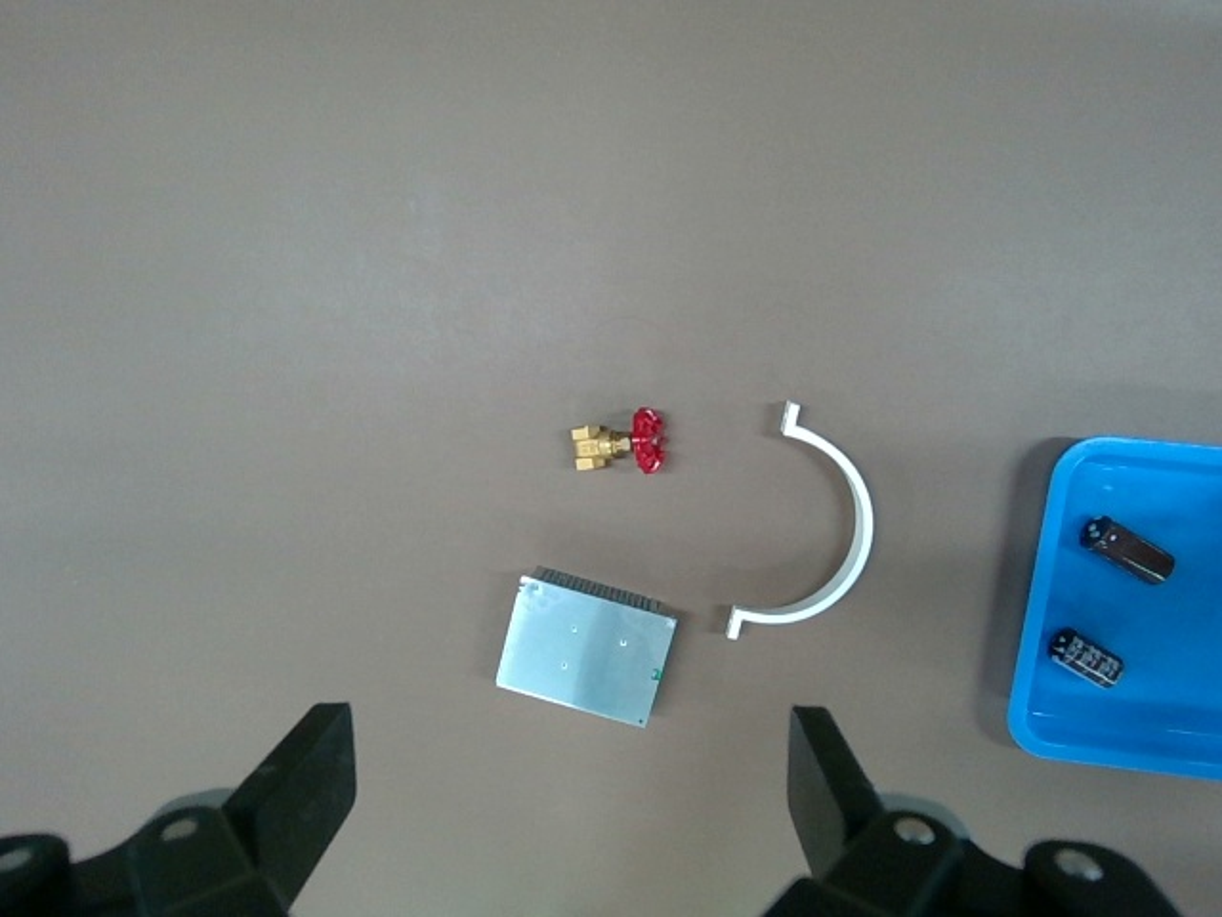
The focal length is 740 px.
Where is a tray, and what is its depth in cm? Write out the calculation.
Location: (1156, 721)
Endpoints: (1113, 765), (1141, 440)
Span in the image = sqrt((1141 - 1113)^2 + (765 - 440)^2) = 326 px
Actual span ≈ 26.2 cm
Depth = focal length * actual span / span in the image = 740 * 26.2 / 326 = 59.5 cm
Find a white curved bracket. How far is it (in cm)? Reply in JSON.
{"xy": [842, 581], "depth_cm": 59.5}
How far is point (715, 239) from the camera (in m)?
0.587
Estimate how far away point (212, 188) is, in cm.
61.1
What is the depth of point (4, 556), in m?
0.669
